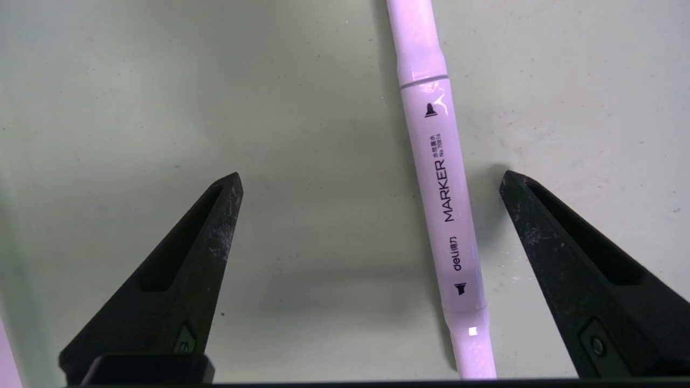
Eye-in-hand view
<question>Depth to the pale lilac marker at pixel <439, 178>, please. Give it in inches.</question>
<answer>4.5 in.</answer>
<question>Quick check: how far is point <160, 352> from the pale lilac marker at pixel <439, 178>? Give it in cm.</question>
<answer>9.0 cm.</answer>
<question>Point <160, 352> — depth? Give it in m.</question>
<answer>0.065 m.</answer>
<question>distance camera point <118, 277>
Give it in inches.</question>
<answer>6.0 in.</answer>
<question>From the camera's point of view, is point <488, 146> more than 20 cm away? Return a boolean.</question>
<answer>False</answer>
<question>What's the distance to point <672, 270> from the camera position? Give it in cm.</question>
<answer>12.8 cm.</answer>
